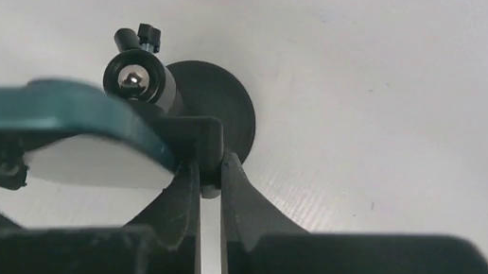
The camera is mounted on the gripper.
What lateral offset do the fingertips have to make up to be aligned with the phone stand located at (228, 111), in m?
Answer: right 0.013 m
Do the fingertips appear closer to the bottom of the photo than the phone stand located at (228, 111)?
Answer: yes
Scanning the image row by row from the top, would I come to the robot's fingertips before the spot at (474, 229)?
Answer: yes
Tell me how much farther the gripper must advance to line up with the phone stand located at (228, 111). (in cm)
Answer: 11.8 cm
